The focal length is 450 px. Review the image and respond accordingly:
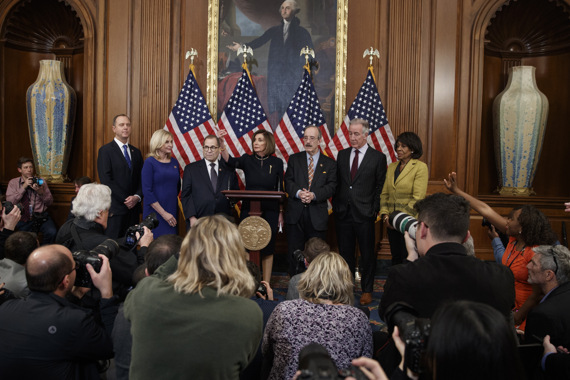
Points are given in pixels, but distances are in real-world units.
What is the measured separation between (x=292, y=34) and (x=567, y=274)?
15.2ft

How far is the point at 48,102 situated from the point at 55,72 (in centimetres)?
47

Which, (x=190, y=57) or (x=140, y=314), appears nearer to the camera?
(x=140, y=314)

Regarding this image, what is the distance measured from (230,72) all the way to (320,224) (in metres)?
2.65

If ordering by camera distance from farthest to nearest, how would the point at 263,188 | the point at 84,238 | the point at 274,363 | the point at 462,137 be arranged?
the point at 462,137 → the point at 263,188 → the point at 84,238 → the point at 274,363

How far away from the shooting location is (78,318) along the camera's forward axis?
1711 mm

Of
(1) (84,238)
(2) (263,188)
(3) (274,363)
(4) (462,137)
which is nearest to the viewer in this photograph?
(3) (274,363)

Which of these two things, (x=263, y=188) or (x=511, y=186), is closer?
(x=263, y=188)

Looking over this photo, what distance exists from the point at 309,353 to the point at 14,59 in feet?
24.4

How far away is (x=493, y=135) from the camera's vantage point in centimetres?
640

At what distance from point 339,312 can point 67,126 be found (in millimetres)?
5812

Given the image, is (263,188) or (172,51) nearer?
(263,188)

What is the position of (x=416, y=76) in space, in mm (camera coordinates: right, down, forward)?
(1703, -1475, 5815)

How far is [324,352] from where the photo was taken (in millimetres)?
1034

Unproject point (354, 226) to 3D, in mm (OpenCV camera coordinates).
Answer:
(708, 369, 4613)

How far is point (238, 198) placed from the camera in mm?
4229

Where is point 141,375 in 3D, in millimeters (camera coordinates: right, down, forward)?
(-474, 612, 1495)

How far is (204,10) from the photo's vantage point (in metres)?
6.06

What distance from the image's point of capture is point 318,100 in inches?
231

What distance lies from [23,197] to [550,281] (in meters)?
5.71

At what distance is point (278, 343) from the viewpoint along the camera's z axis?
5.97 feet

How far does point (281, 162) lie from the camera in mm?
4836

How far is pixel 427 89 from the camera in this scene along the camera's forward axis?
19.1 ft
